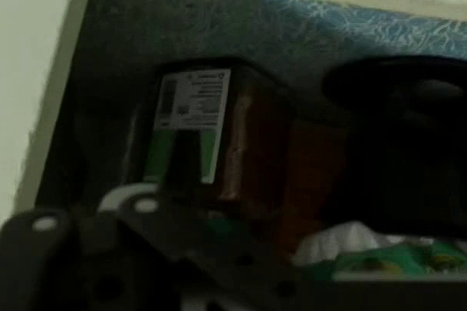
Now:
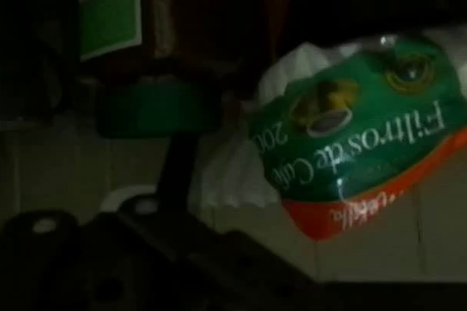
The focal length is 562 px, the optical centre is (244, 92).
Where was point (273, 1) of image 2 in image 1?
[294, 158]
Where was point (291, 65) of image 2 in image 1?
[342, 237]
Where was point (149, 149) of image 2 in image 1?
hidden
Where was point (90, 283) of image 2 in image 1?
on the gripper
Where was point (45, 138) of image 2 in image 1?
hidden
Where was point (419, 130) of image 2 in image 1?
out of view
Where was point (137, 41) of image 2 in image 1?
[209, 180]
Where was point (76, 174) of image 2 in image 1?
hidden
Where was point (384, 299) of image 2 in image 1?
on the gripper
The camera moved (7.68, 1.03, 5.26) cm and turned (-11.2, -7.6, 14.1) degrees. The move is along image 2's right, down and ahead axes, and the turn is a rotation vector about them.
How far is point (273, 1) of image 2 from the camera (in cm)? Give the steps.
Same point in image 1: (294, 158)
Lens distortion: small
With the camera's turn undone = (294, 158) rotated by (11.2, 7.6, -14.1) degrees = (371, 25)
Parallax in x = 371 - 273 = 98 px
Pixels from centre = 371 - 244 = 127 px
Depth = (focal length × move right - pixels from centre × move ahead) / parallax = (562 × 7.68 - 127 × 5.26) / 98 = (4316.16 - 668.02) / 98 = 3648.14 / 98 = 37.2 cm
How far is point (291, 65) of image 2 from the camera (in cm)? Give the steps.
Same point in image 1: (342, 237)
Lens distortion: small
With the camera's turn undone = (342, 237) rotated by (11.2, 7.6, -14.1) degrees = (437, 91)
Parallax in x = 437 - 291 = 146 px
Pixels from centre = 437 - 244 = 193 px
Depth = (focal length × move right - pixels from centre × move ahead) / parallax = (562 × 7.68 - 193 × 5.26) / 146 = (4316.16 - 1015.18) / 146 = 3300.98 / 146 = 22.6 cm
